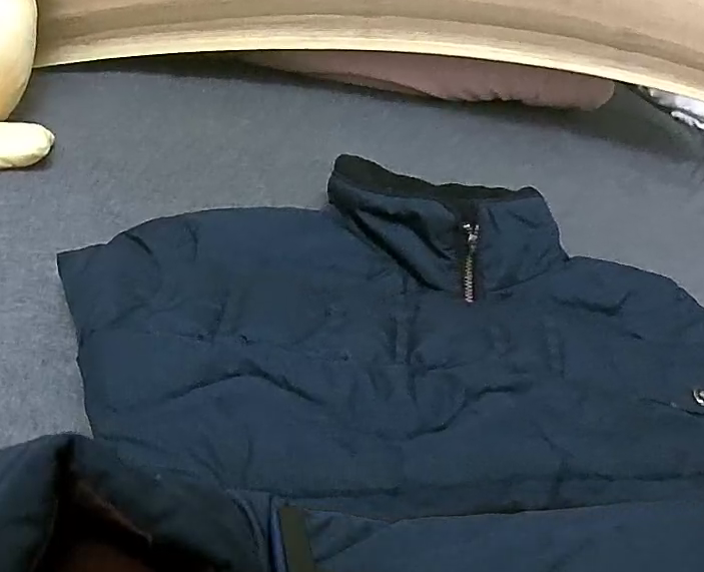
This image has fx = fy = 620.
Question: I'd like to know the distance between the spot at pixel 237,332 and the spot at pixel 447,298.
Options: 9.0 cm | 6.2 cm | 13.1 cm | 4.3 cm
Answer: 13.1 cm

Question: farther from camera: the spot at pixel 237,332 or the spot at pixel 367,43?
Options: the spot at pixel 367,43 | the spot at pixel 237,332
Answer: the spot at pixel 367,43

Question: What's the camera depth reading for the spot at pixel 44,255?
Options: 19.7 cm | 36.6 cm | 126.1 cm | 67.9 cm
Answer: 36.6 cm

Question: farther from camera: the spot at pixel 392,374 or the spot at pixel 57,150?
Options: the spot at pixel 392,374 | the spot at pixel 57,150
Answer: the spot at pixel 57,150

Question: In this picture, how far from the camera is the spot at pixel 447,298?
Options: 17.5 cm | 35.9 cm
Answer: 35.9 cm

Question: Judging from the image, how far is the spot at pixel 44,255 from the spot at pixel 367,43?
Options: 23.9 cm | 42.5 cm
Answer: 42.5 cm

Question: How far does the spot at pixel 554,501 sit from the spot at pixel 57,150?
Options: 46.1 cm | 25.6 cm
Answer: 46.1 cm

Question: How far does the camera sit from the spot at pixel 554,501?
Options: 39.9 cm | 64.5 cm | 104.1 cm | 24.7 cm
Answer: 24.7 cm

